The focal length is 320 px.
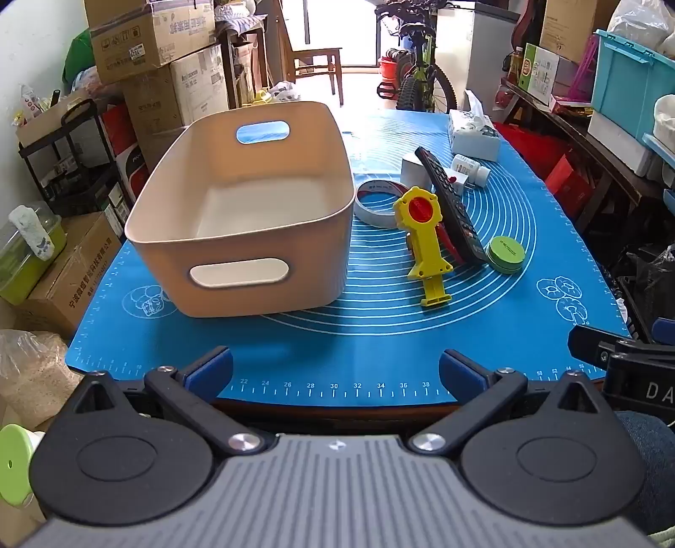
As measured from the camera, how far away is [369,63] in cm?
269.3

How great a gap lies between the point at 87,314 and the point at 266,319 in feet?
0.788

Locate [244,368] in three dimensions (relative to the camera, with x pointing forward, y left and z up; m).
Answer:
(0.258, 0.081, -0.082)

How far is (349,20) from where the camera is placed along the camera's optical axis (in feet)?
7.692

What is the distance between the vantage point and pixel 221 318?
29.4 centimetres

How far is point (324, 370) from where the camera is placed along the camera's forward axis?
0.258 metres

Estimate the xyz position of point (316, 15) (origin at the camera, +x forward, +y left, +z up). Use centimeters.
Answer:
(228.4, 20.8, 250.7)

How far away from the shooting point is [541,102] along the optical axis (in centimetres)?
85.1

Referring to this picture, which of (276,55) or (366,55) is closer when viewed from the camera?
(276,55)

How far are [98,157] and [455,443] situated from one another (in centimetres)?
132.4

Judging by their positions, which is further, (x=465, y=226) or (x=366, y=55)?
(x=366, y=55)

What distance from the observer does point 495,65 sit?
3.746 ft

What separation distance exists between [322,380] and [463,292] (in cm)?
16.8

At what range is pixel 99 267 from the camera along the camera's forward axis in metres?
0.817

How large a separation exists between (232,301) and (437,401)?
0.632 ft

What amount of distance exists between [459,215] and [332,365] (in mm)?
209

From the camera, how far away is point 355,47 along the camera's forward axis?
2.576 meters

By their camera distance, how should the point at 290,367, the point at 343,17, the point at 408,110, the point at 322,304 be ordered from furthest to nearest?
the point at 343,17 > the point at 408,110 > the point at 322,304 > the point at 290,367

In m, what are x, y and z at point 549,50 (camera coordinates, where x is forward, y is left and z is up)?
(0.752, -0.795, 0.843)

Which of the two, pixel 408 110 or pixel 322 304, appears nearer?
pixel 322 304

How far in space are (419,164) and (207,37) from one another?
3.645 ft

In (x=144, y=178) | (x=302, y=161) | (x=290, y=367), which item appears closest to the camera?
(x=290, y=367)

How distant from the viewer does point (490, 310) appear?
0.292m
